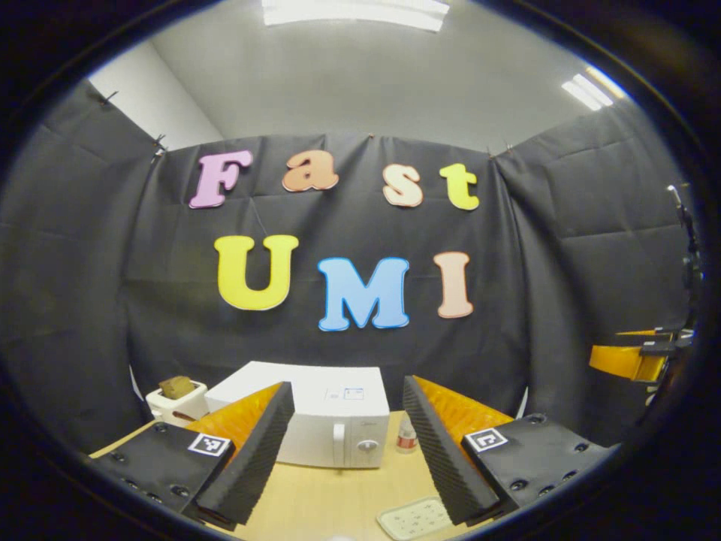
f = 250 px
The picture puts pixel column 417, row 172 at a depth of 117cm.
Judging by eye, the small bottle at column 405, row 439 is 50cm from the camera.
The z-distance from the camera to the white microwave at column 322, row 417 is 42cm.
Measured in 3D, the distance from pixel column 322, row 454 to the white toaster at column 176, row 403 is 47cm.
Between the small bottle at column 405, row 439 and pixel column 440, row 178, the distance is 134cm.
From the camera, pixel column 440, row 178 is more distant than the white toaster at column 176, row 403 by 73cm.
